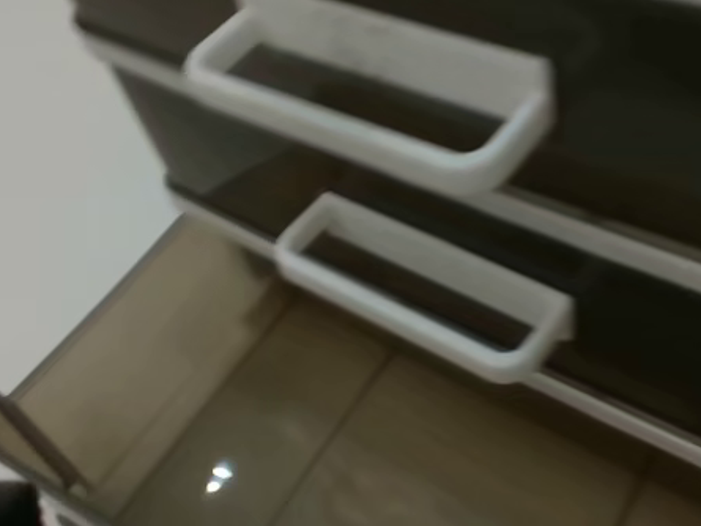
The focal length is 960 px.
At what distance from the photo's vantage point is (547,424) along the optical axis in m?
0.445

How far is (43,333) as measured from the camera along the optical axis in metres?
0.516

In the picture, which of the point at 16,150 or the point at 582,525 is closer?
the point at 582,525

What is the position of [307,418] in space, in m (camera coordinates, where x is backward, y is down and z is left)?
(-0.472, 0.076, 0.021)

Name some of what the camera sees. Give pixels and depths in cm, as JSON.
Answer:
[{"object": "bottom drawer", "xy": [359, 495], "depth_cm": 44.3}]

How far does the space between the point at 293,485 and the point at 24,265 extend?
21.1cm

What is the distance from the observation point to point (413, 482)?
443mm

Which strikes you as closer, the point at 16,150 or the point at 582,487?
the point at 582,487

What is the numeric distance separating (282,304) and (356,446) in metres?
0.095

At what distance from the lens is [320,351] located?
0.495 metres

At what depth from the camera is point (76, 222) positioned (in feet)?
1.851

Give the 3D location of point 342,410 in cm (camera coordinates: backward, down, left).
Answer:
(-47.1, 7.3, 0.4)

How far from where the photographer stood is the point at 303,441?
46.4cm

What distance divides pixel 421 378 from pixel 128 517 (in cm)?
15.3

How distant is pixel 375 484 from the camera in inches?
17.52

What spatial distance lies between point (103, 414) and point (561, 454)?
0.221m

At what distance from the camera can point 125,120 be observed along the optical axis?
614mm
